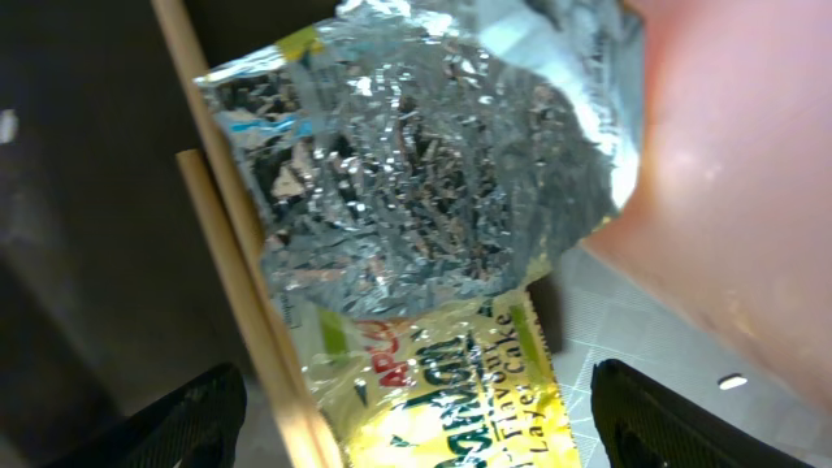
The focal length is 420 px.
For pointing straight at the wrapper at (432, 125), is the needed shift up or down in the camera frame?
up
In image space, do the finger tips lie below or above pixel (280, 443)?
above
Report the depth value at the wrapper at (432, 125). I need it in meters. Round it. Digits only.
0.08
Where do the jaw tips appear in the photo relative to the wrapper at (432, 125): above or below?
below
